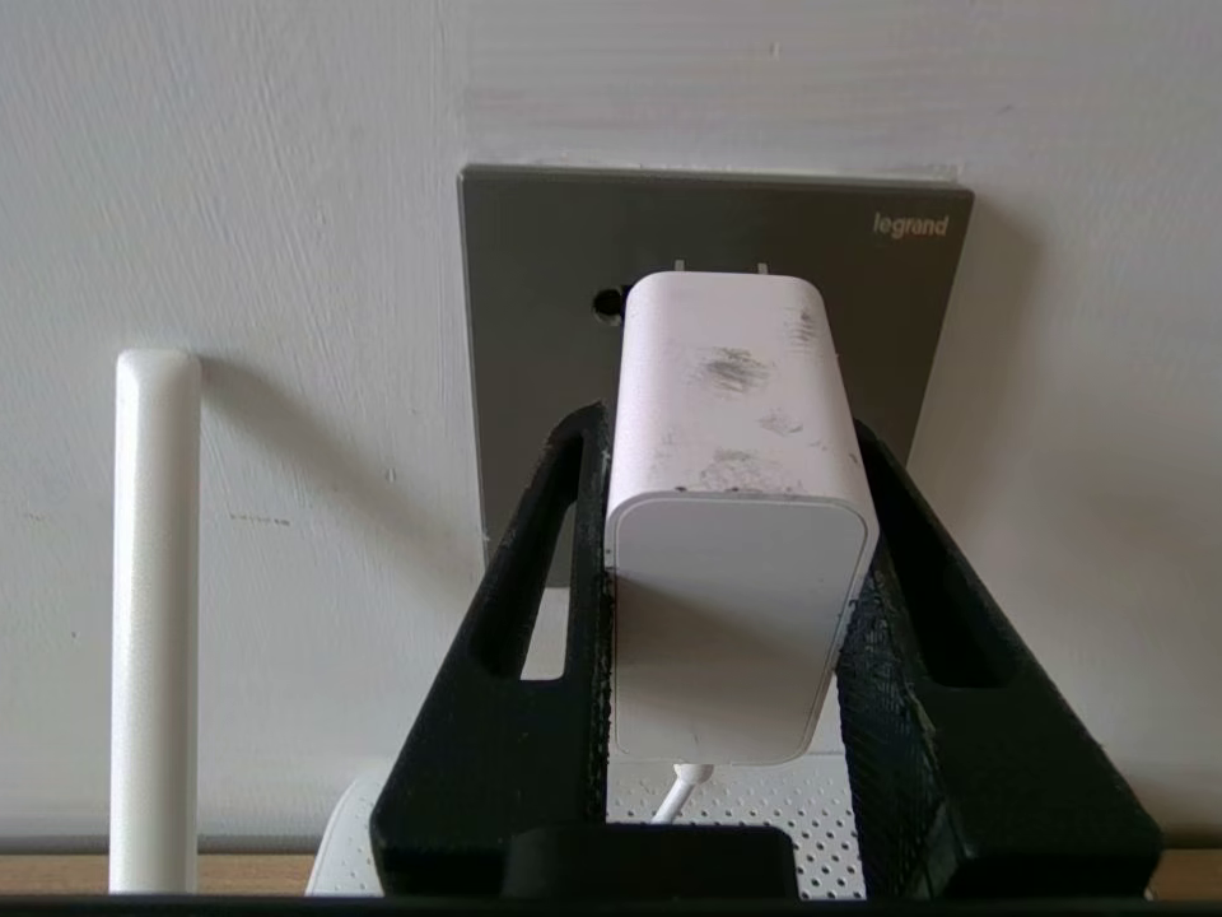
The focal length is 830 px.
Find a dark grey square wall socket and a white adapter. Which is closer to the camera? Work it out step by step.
Dark grey square wall socket: at (574, 231), depth ≈ 14.1 cm
White adapter: at (738, 501), depth ≈ 9.3 cm
Comparison: 9.3 < 14.1
Closer: white adapter
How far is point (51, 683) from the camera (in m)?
0.20
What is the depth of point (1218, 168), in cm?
15.0
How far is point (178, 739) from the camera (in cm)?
15.6
